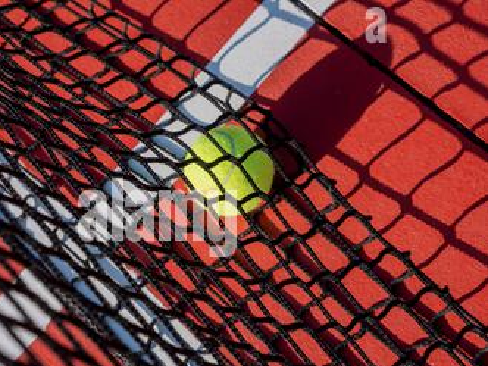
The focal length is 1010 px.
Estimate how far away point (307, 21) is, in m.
0.827
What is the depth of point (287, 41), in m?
0.828
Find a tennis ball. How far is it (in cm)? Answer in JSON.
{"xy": [230, 169], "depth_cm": 74.1}
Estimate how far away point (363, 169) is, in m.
0.786
